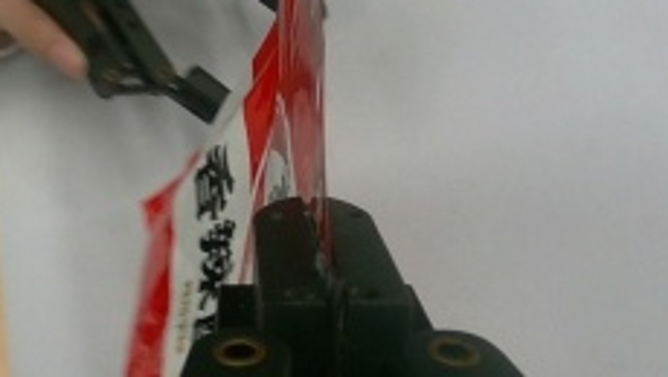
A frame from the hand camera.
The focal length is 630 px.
The distance between the lens and point (254, 300) is 9.1 cm.
From the lens, point (65, 27) is about 26.8 cm away.
Point (396, 340) has a depth from the camera of 8.2 cm.
